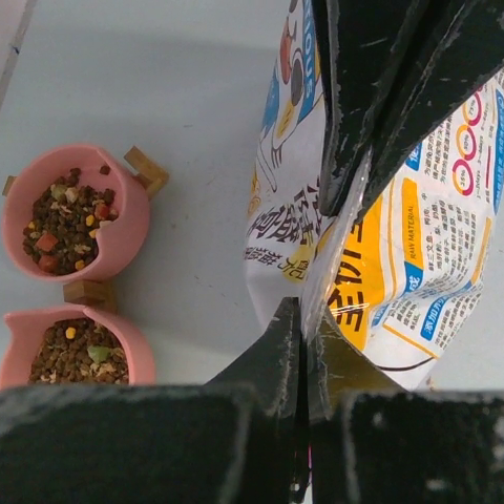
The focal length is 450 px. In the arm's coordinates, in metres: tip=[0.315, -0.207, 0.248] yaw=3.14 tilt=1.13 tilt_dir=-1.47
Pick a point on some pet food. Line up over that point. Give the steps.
Pet food: pixel (67, 219)
Going straight down, the gripper lands at: (372, 344)
Error right in the image ≈ -0.267 m
Error up in the image ≈ 0.112 m
Image right, in the arm's axes = (cos(yaw), sin(yaw)) = (cos(3.14), sin(3.14)) = (-1.000, 0.002)
Image up, in the arm's axes = (-sin(yaw), cos(yaw)) = (-0.002, -1.000)
Move = error right * image right + error up * image up = -0.267 * (-1.000, 0.002) + 0.112 * (-0.002, -1.000) = (0.267, -0.113) m
New position = tip + move = (0.315, -0.207) + (0.267, -0.113) = (0.582, -0.320) m
Distance to move = sqrt(0.267^2 + (-0.113)^2) = 0.290 m
Lined up before the move (within 0.02 m)? 0.290 >= 0.02, so no
